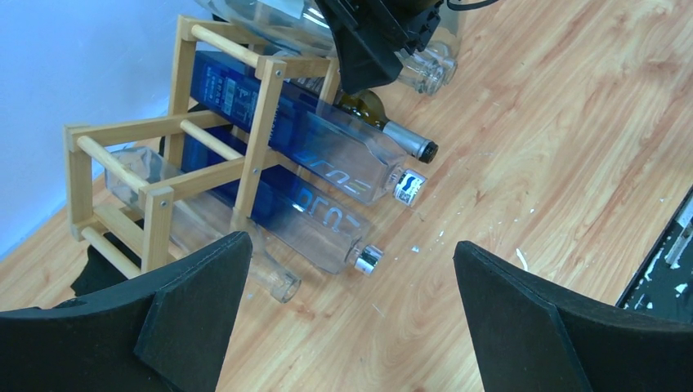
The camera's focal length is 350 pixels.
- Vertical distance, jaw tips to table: 33 cm
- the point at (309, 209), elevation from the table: 9 cm
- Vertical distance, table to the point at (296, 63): 21 cm
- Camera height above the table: 47 cm
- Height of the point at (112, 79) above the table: 9 cm
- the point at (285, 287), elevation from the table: 15 cm
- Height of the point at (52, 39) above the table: 18 cm
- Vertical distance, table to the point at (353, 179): 15 cm
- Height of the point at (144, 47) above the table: 10 cm
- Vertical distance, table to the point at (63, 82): 13 cm
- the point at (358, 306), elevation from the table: 0 cm
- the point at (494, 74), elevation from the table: 0 cm
